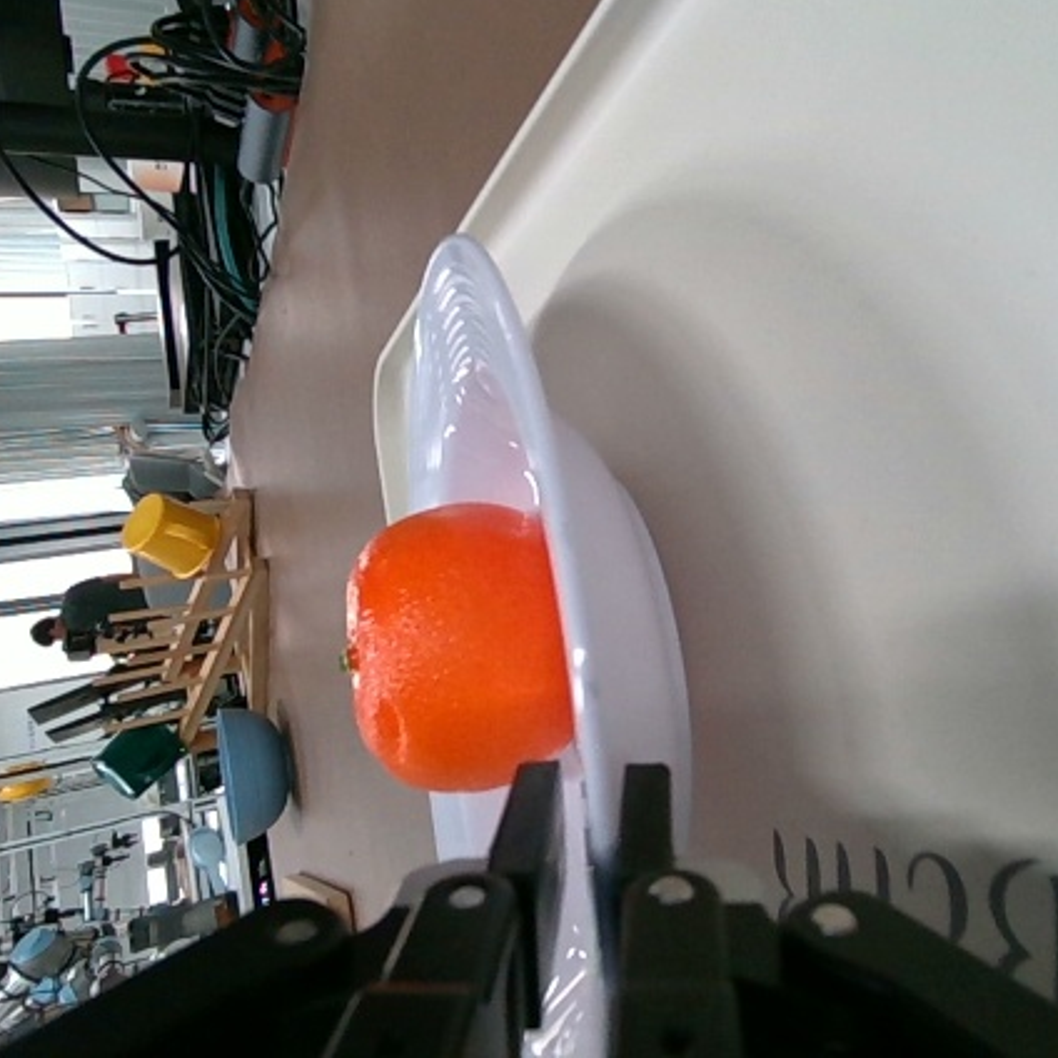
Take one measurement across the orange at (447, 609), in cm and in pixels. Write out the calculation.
Actual size ≈ 6.4 cm
Edges: (432, 510), (476, 789)
Size in pixels = √((476 − 432)² + (789 − 510)²) = 282 px
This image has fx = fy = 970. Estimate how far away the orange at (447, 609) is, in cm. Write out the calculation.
Distance from the camera = focal length × actual size ÷ size in pixels = 970 × 6.4 ÷ 282 = 22.0 cm
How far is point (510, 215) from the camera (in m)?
0.289
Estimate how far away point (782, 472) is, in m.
0.189
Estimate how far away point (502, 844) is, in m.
0.132
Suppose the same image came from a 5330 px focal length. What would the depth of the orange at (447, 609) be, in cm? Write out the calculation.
Distance from the camera = focal length × actual size ÷ size in pixels = 5330 × 6.4 ÷ 282 = 121.0 cm
